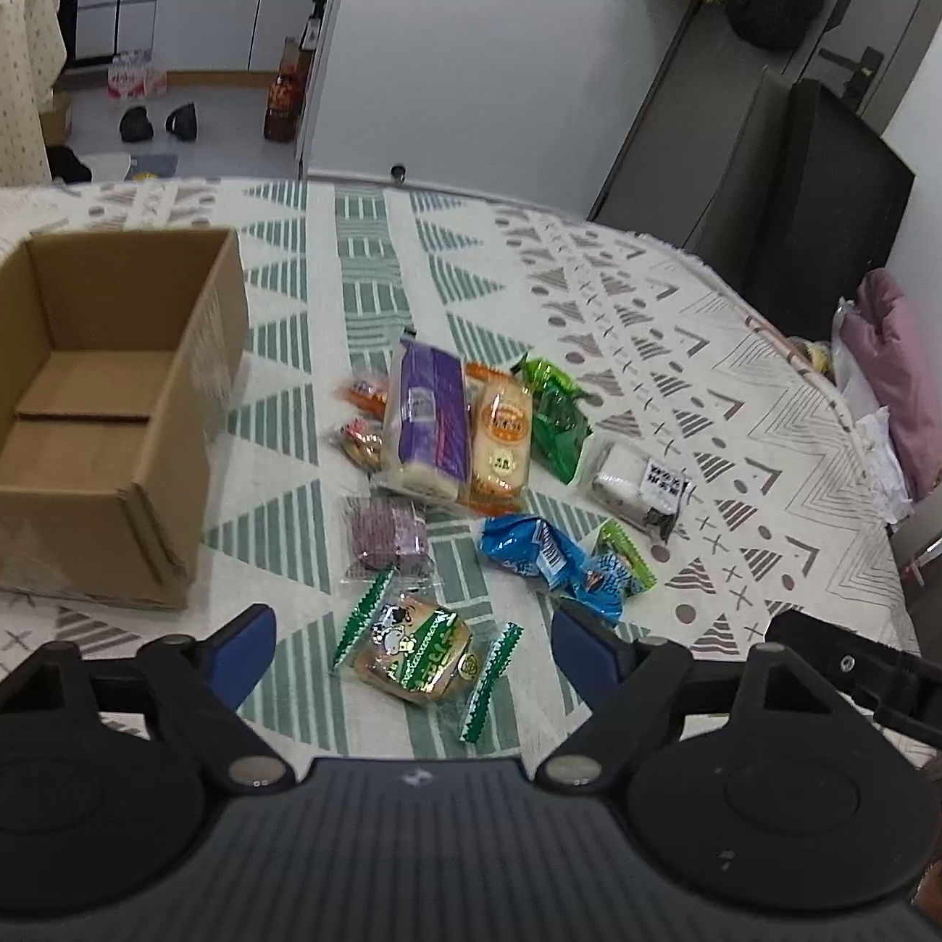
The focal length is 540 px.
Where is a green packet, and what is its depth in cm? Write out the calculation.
Location: (403, 642)
Endpoints: (348, 618), (495, 686)
Size in the image = sqrt((495 - 348)^2 + (686 - 618)^2) = 162 px
Actual size: about 7.7 cm
Distance from the camera = focal length * actual size / size in the image = 540 * 7.7 / 162 = 25.7 cm
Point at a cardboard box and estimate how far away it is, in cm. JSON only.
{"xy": [40, 456], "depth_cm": 26.5}
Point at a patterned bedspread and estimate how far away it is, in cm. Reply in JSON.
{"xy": [684, 371], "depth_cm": 46.6}
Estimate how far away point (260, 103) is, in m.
1.744
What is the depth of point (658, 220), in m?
1.239
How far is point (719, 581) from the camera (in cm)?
32.9
